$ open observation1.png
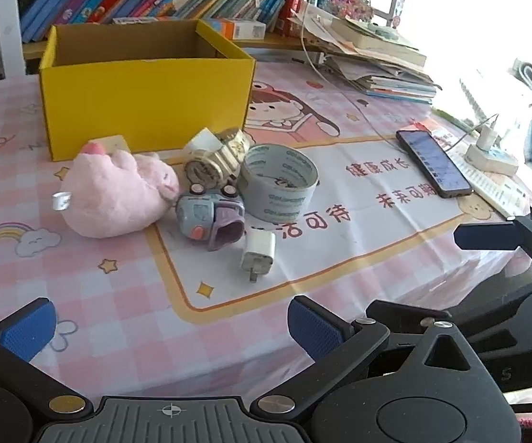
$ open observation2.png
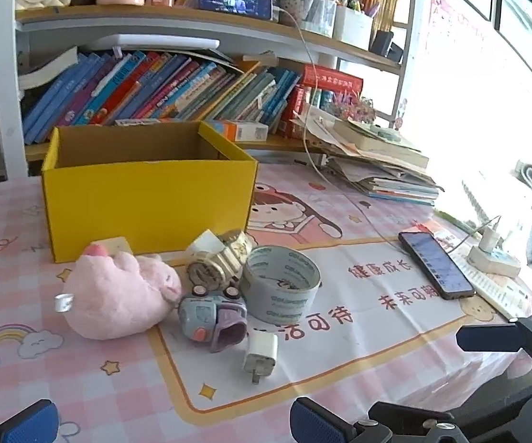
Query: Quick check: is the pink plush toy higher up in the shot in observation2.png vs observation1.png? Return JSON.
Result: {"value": "no"}
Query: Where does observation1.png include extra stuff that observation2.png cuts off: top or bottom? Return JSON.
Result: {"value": "bottom"}
